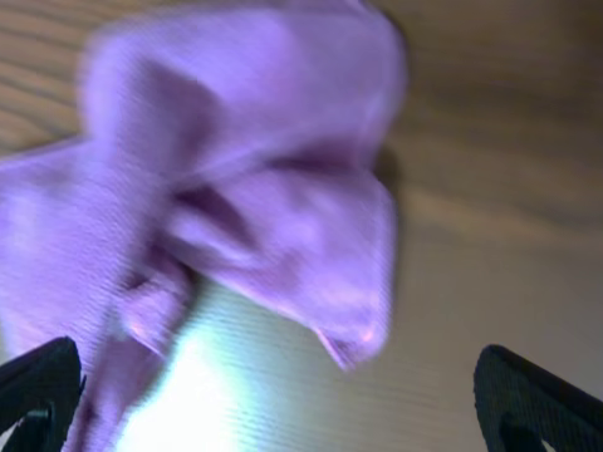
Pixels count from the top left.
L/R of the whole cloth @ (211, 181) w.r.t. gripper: Left
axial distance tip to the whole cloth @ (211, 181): 12 cm
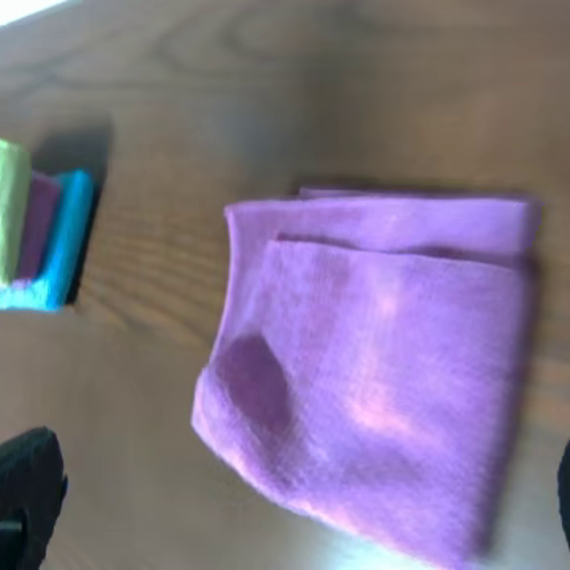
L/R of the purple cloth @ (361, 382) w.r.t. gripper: Right
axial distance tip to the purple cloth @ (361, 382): 13 cm
